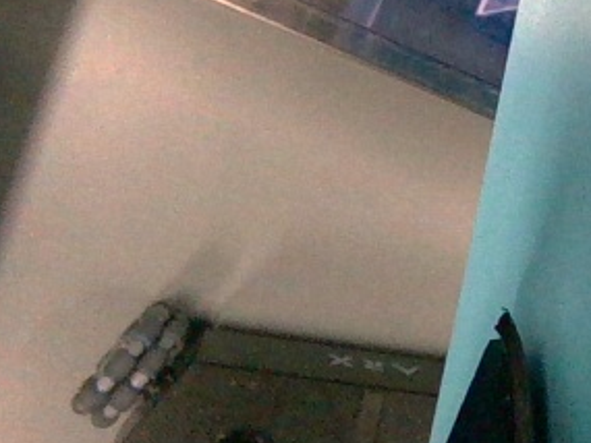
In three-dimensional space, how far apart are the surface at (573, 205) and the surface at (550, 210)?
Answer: 8 mm
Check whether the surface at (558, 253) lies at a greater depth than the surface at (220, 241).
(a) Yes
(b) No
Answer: (b)
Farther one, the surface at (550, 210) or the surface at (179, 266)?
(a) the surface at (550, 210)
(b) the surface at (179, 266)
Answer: (b)
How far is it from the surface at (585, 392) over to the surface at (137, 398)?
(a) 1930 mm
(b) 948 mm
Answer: (b)
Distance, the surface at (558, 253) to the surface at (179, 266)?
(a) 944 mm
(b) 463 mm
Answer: (a)
